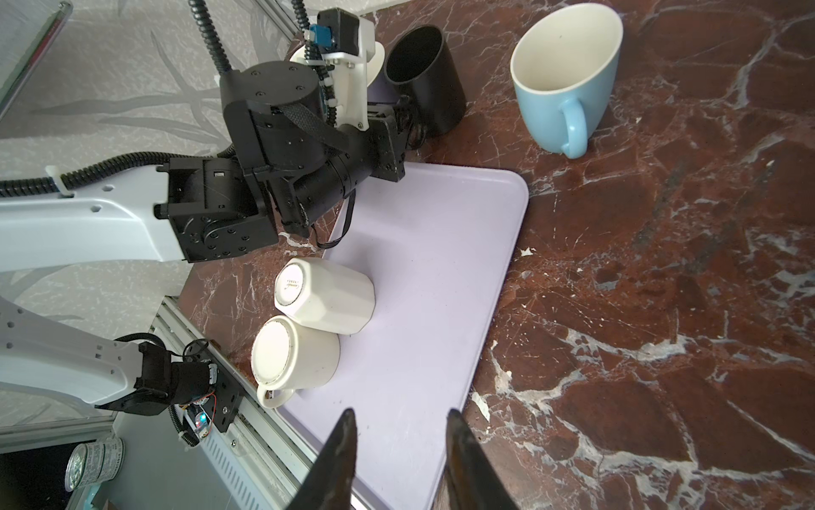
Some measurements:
Q1. Across the image, toward the handle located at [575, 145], which way does the black mug need to go? Left or right?
A: left
B: right
A1. B

Q2. i need to know: does the handle go farther from the camera or closer to the camera when it's moved to the black mug?
A: closer
B: farther
A2. B

